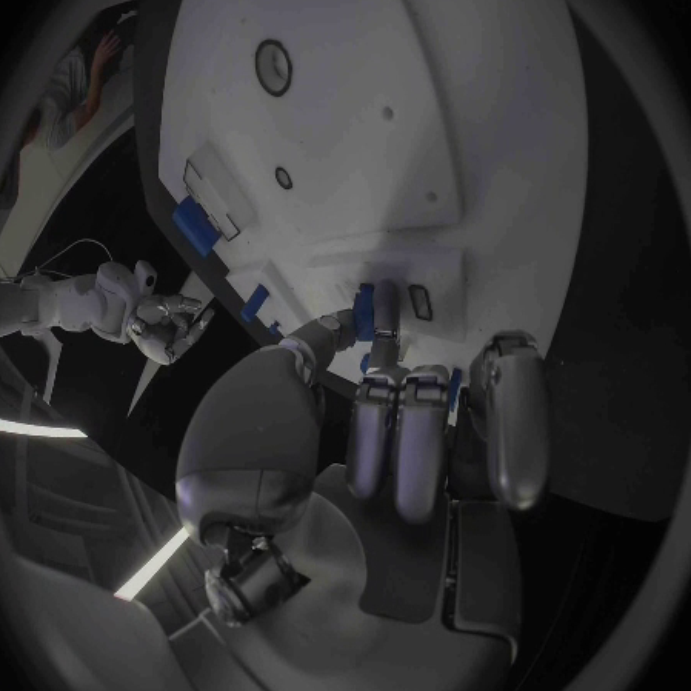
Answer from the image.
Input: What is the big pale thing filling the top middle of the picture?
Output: It is a large white board or tabletop with raised panels and cut-out shapes in it.
Input: Which is the far one, point (190, 217) or point (420, 274)?
Output: point (190, 217)
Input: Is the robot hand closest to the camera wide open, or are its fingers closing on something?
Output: Its thumb and a finger are pinched closed around a small blue piece.
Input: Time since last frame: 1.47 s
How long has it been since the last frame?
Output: It has been 1.47 s since the last frame.
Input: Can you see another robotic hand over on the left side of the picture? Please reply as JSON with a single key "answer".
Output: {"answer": "yes"}
Input: How much distance separates the camera from the small blue peg at (365, 310)? (in cm)
Output: 12.4
